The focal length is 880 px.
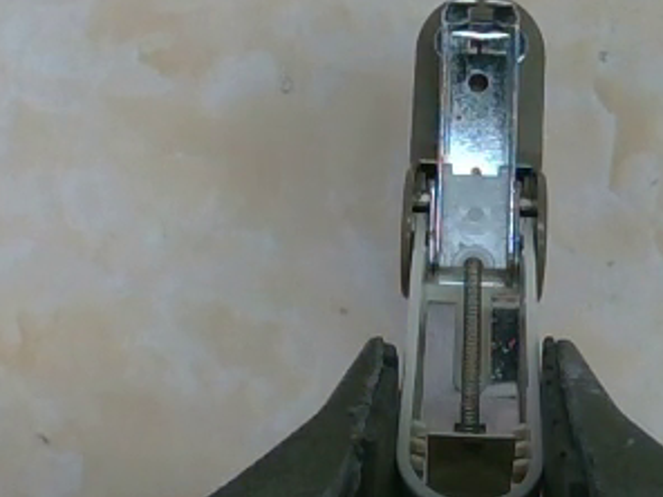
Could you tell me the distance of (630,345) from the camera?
0.699 ft

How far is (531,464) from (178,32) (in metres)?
0.18

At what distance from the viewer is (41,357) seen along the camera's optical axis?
27.6 centimetres

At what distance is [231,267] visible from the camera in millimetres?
253

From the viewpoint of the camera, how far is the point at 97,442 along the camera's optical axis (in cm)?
27.0

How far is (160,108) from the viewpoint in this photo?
0.26m

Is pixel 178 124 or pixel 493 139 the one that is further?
pixel 178 124

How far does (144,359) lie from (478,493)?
0.16m

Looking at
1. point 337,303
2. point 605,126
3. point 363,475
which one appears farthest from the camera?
point 337,303

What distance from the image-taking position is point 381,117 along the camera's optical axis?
0.774 ft

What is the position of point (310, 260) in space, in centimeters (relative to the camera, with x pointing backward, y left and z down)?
(-24.4, 0.5, 0.3)

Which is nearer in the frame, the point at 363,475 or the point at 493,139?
the point at 363,475

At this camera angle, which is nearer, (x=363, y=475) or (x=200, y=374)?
(x=363, y=475)

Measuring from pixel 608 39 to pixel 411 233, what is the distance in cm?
8.7

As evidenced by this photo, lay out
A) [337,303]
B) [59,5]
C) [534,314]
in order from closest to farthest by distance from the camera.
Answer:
[534,314] < [337,303] < [59,5]

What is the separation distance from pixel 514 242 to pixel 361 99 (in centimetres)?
9.0

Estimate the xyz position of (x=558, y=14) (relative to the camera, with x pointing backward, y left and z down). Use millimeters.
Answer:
(-218, -58, -60)

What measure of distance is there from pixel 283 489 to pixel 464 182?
0.299 ft

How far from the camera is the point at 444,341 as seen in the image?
0.484 ft

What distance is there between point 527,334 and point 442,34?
0.216ft

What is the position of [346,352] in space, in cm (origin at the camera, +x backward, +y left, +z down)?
(-24.1, -0.5, 2.8)

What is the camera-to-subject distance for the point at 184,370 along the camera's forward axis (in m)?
0.26

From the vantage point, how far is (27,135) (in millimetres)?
276
